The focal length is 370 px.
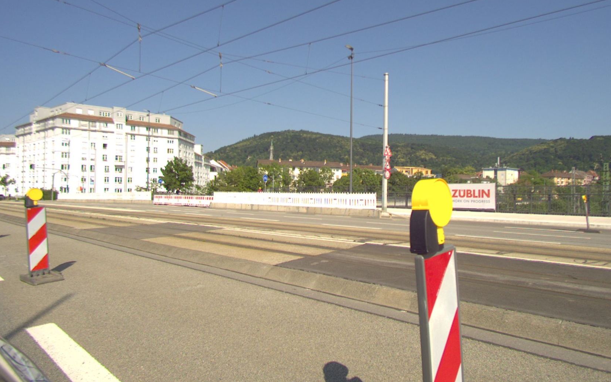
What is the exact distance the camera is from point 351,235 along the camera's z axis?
1068 cm

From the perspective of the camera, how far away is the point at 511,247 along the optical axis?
822 centimetres

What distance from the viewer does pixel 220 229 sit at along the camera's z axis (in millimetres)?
11917

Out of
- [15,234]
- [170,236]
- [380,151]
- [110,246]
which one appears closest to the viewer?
[110,246]

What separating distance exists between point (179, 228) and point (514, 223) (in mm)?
16985

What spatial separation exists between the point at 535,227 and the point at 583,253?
11.2 metres

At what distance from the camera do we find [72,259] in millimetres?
8095

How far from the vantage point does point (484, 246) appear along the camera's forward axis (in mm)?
8343

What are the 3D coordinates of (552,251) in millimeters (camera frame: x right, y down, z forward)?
(5202, 1223, 7610)

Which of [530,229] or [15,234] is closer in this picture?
[15,234]

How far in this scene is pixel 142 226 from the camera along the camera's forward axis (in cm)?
1347

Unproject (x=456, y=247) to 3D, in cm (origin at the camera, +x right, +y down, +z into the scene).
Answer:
(334, 121, 804)

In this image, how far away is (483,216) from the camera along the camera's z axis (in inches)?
899

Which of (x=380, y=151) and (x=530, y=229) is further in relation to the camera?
(x=380, y=151)

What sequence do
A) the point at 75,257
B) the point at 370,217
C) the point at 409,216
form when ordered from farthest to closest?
the point at 409,216, the point at 370,217, the point at 75,257

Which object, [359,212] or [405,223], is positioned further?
[359,212]

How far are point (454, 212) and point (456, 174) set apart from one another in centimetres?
2727

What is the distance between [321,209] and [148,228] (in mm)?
13550

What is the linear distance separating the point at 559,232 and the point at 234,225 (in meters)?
12.9

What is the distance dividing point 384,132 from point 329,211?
270 inches

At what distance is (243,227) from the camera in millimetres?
13052

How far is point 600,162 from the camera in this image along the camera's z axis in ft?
117

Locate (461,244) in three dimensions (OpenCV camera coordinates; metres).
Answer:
(3.73, 1.23, 8.71)
